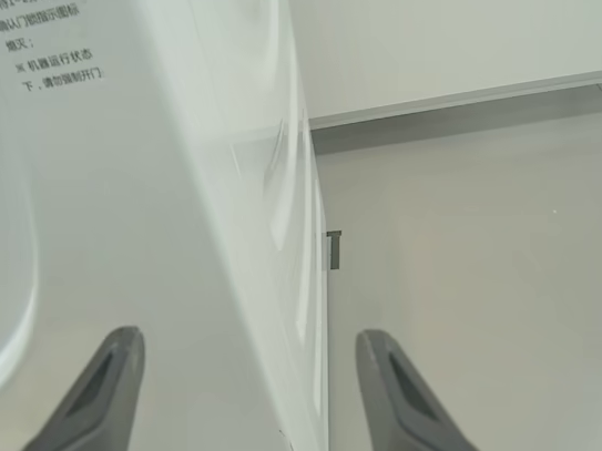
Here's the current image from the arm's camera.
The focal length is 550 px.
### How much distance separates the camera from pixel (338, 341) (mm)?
606

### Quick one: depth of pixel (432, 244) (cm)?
71.4

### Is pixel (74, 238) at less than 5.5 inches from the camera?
no

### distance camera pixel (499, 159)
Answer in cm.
84.0

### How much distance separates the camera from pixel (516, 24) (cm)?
78.3

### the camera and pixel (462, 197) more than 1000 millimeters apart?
no

